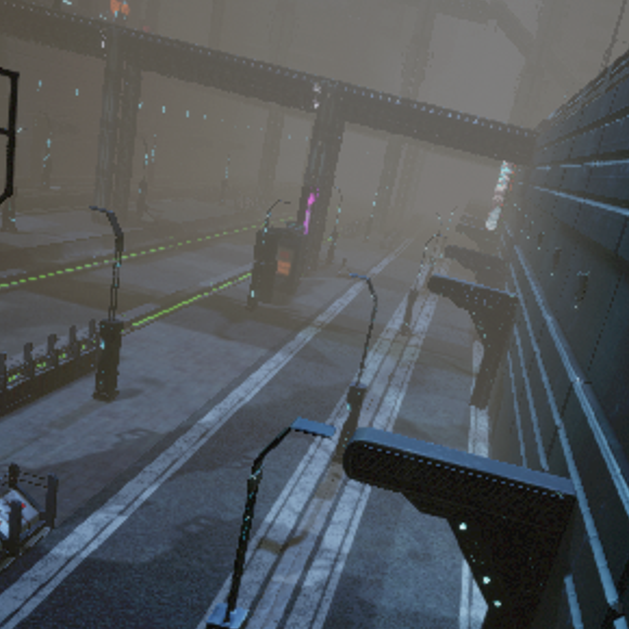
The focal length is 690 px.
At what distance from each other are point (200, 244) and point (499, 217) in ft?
79.3

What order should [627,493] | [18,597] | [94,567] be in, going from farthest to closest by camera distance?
1. [94,567]
2. [18,597]
3. [627,493]

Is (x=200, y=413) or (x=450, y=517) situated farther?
(x=200, y=413)

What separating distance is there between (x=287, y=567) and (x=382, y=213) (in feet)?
221

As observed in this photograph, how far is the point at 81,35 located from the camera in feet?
155

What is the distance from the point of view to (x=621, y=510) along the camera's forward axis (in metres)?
7.72

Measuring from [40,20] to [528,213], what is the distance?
32255 mm

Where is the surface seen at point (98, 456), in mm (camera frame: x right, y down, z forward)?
(-5486, 3814, 18717)

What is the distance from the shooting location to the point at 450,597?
14967mm

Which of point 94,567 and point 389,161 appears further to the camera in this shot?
point 389,161

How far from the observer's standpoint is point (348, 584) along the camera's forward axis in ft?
48.8

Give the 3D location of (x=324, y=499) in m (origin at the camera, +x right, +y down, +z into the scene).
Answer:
(0.33, 5.06, 18.39)

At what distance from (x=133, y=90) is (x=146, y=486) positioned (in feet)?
126

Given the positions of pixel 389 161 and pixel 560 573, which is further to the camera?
pixel 389 161

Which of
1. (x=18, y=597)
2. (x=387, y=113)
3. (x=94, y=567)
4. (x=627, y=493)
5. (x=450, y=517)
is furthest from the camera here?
(x=387, y=113)

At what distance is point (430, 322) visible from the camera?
138ft

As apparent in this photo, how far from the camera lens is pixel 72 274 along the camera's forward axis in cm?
3999

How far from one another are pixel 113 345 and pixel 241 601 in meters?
10.2

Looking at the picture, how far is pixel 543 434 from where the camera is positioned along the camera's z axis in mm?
14000

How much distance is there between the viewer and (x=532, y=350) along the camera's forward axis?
19133 mm

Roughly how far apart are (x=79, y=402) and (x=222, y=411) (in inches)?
167

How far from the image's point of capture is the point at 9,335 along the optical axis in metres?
29.4

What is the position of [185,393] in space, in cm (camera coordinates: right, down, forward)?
(-416, 279, 2393)
